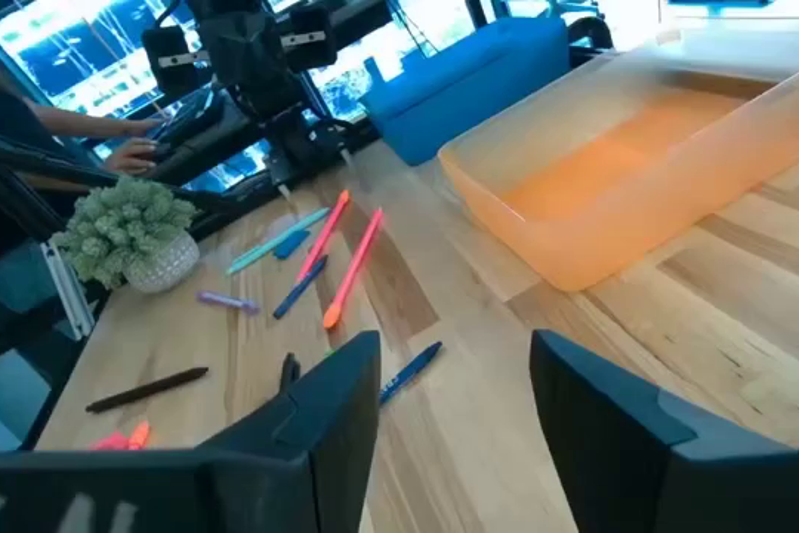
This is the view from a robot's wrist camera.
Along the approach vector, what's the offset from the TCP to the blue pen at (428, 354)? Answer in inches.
7.6 inches

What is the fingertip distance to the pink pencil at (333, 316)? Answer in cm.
31.1 centimeters

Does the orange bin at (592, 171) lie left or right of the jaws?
right

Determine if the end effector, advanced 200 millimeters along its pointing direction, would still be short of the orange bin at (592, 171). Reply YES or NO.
YES

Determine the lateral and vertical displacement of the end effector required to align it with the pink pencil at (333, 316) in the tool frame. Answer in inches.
left 3.2 inches, down 5.0 inches

